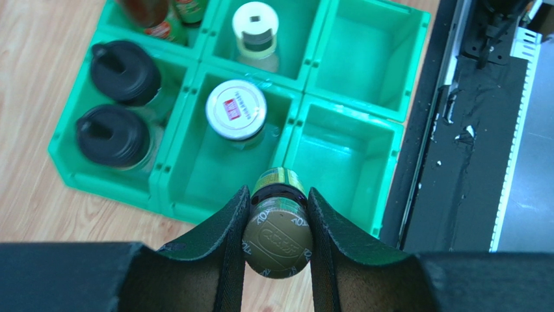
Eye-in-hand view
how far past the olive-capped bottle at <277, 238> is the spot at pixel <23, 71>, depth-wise 26.6cm
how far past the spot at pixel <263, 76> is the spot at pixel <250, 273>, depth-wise 5.3cm
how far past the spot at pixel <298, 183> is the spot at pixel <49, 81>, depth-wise 22.6cm
